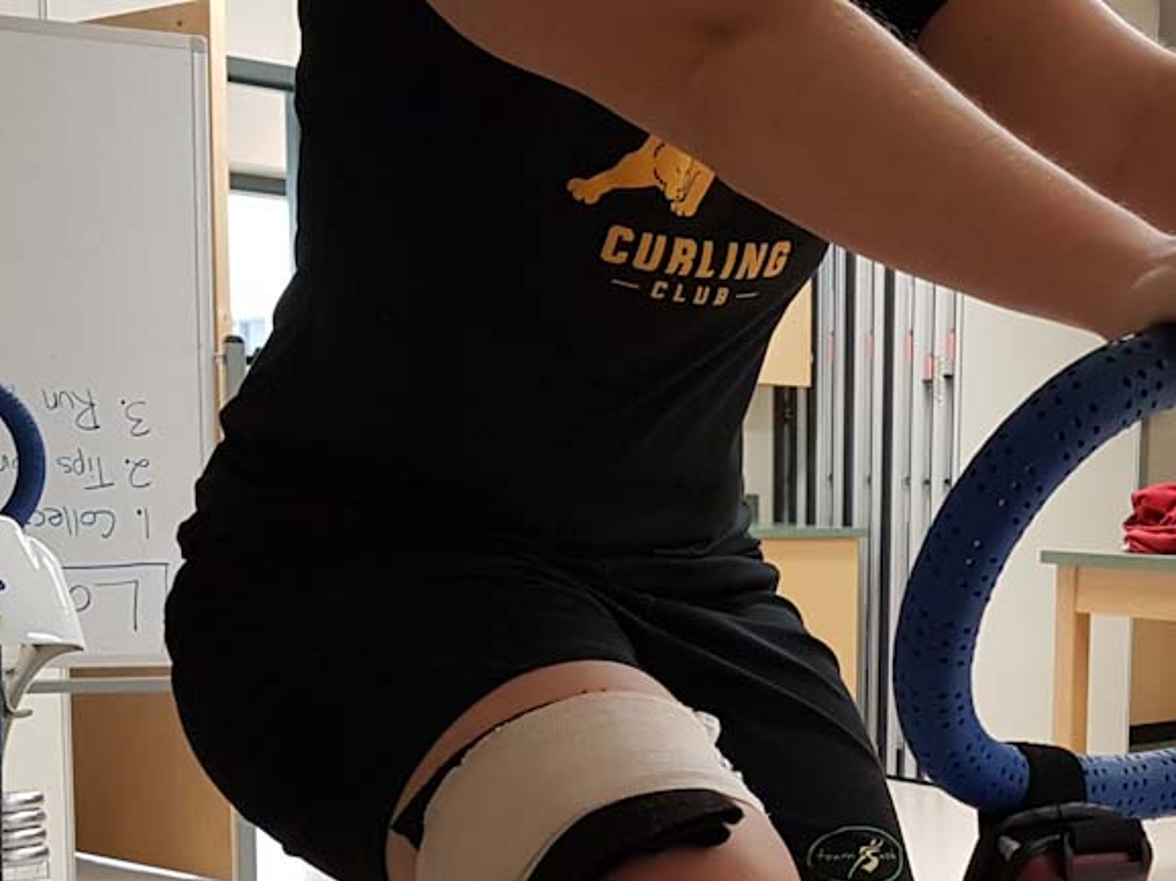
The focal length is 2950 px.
Question: Say the depth of the beige elastic knee wrap at (549, 798).
Answer: 1.52 metres.

Question: Say the depth of the black athletic shorts at (477, 616).
Answer: 1.65 metres.

Question: Say the depth of the point at (636, 492).
Answer: 1.80 metres.

Question: Say the depth of the point at (724, 637).
Answer: 1.83 metres.

Question: Say the depth of the point at (655, 417).
Answer: 1.80 metres.

